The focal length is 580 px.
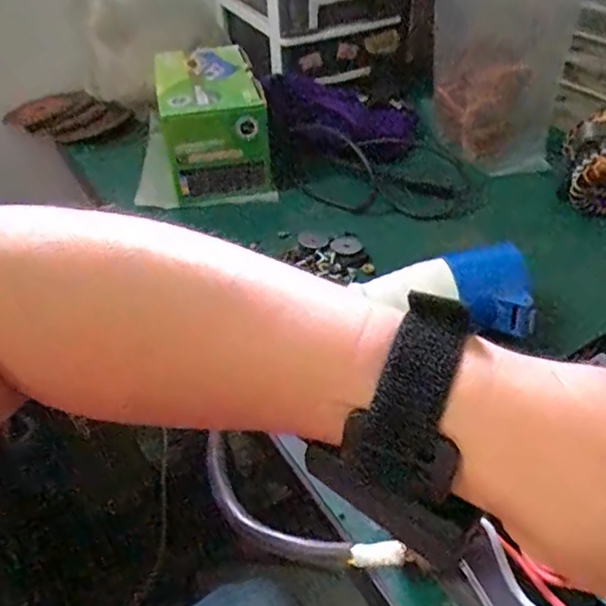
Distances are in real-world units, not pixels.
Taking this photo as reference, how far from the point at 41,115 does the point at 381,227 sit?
1.473ft

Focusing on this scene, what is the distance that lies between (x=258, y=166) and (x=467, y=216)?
21.6 centimetres

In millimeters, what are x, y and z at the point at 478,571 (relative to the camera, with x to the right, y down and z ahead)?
(91, 140, 301)

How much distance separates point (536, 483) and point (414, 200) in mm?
431

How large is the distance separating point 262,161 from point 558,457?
1.563 ft

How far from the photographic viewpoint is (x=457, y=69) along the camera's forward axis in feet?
2.26

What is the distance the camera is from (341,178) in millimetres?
582

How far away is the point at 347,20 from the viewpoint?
0.71 metres

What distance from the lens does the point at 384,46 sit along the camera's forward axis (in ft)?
2.46

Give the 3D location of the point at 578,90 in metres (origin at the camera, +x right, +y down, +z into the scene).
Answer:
(0.315, -0.243, 0.659)

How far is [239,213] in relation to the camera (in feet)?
2.00

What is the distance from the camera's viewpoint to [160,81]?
0.60 metres

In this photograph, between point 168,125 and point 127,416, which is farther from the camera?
point 168,125

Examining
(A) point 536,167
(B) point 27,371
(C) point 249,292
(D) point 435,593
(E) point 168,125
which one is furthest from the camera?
(A) point 536,167

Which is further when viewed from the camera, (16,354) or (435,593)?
(435,593)

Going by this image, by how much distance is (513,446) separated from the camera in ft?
0.55

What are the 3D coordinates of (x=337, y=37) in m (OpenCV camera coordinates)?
(0.043, -0.329, 0.716)

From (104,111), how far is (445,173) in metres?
0.43

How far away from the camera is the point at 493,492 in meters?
0.17

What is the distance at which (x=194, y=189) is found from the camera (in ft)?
1.93

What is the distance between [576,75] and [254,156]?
380mm

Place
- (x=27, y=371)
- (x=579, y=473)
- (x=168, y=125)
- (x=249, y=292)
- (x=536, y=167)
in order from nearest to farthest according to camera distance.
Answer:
(x=579, y=473) < (x=249, y=292) < (x=27, y=371) < (x=168, y=125) < (x=536, y=167)

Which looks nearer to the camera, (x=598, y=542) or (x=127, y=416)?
(x=598, y=542)
